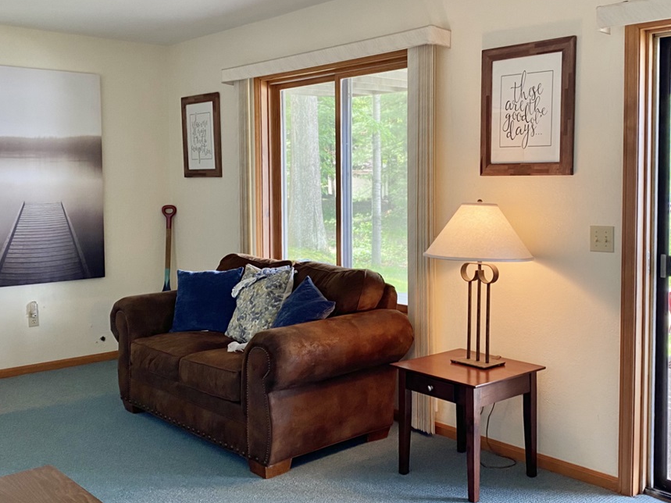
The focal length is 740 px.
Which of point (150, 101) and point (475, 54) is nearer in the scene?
point (475, 54)

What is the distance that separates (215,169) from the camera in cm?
566

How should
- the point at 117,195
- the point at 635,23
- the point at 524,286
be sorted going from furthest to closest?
the point at 117,195 > the point at 524,286 > the point at 635,23

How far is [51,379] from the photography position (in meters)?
5.32

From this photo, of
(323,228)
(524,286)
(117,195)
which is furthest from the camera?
(117,195)

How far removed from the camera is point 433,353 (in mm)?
3981

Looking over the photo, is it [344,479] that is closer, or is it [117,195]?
[344,479]

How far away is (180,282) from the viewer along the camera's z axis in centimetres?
456

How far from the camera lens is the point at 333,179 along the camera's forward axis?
189 inches

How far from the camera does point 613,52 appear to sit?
3162 mm

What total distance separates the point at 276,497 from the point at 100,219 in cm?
331

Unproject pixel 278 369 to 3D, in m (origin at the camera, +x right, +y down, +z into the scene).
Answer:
(-0.25, 0.52, 3.30)

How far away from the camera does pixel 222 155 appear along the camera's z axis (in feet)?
18.4

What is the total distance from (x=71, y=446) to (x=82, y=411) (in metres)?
0.66

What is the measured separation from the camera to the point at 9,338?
546 cm

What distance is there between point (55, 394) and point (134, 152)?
2053mm

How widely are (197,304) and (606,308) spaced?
236 centimetres

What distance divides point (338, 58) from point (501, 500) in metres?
2.62

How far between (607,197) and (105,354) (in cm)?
418

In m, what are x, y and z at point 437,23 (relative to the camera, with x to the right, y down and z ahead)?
(0.54, -1.19, 3.92)

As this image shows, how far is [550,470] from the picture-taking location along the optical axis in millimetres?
3448

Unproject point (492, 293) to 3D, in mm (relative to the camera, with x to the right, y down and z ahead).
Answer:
(788, 210, 3705)
